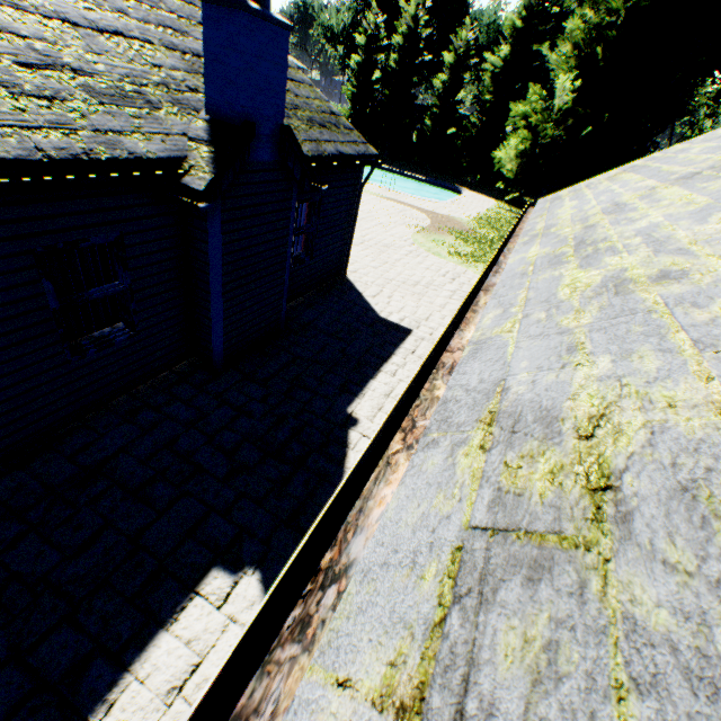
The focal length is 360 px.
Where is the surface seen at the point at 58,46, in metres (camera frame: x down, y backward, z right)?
(-3.48, -4.00, -3.36)

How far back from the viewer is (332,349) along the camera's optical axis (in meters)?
8.04

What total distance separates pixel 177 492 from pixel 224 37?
576 centimetres

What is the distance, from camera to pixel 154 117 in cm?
463

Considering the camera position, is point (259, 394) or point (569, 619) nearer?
point (569, 619)

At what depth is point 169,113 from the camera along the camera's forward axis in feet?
15.9

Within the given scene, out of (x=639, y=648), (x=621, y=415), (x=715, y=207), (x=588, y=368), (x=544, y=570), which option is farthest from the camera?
(x=715, y=207)

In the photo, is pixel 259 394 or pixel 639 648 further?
pixel 259 394

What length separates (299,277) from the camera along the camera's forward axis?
30.2 feet

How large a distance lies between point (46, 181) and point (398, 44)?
44355 mm

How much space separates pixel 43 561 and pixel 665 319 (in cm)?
566

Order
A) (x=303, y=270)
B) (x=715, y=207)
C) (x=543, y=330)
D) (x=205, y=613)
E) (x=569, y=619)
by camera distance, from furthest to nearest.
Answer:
(x=303, y=270), (x=205, y=613), (x=715, y=207), (x=543, y=330), (x=569, y=619)

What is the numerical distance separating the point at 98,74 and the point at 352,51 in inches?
2389

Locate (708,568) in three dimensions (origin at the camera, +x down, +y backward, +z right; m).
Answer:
(0.40, -0.70, 0.67)

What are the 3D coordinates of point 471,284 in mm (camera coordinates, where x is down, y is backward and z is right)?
(-2798, -13266, 4083)

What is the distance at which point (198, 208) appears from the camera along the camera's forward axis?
14.8 feet

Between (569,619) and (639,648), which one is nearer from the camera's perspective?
(639,648)

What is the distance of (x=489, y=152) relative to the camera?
36.2 m

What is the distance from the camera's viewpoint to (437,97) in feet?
119

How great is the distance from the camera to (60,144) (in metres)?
3.63

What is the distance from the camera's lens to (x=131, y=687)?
10.5ft

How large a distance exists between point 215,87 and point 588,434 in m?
5.95

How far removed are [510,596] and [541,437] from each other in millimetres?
566
